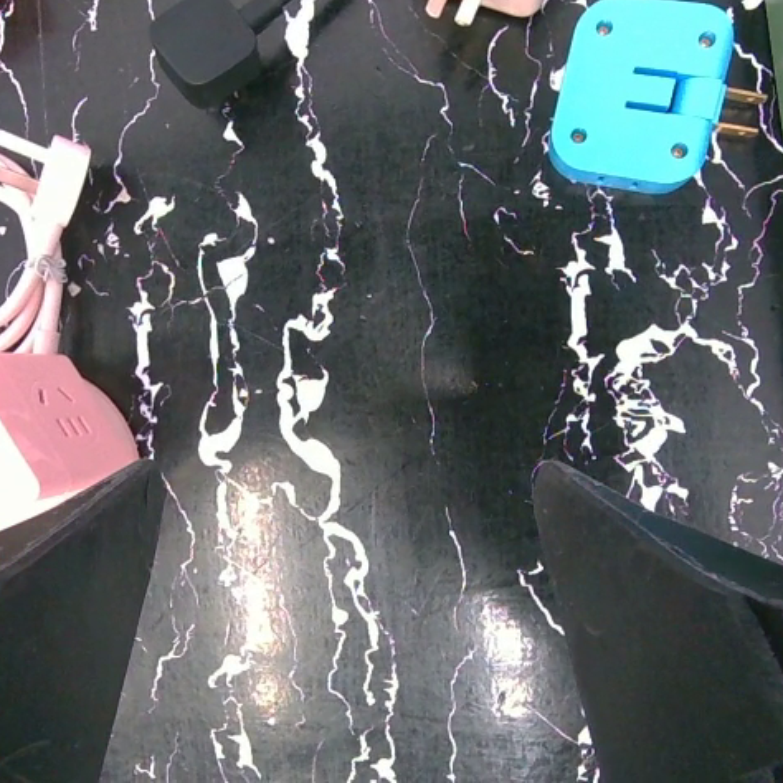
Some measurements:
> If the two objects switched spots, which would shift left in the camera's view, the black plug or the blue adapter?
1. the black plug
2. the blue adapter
2
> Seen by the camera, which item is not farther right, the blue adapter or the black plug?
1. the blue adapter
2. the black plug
2
